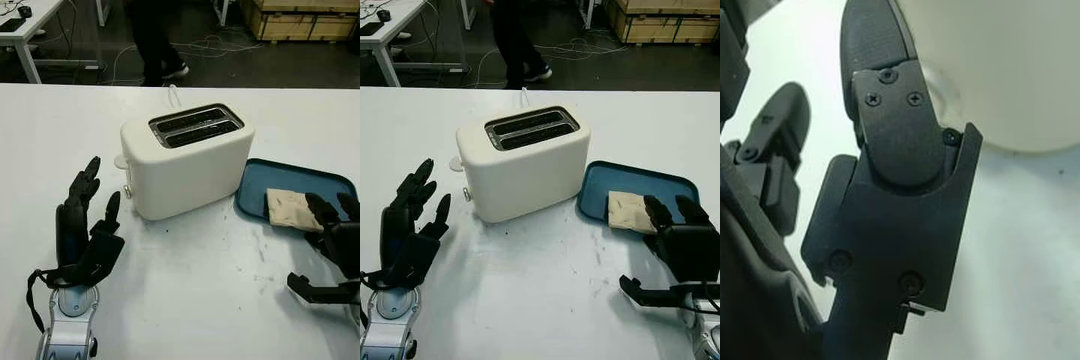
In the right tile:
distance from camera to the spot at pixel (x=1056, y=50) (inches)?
5.8 in
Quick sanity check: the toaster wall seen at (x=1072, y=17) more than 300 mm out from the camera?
no
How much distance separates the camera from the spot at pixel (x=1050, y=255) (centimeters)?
15.8 cm
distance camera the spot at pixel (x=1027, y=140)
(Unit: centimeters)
16.9 cm
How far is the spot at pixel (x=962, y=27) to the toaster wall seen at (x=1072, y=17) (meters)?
0.033 m
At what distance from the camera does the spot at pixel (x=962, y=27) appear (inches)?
5.7 in
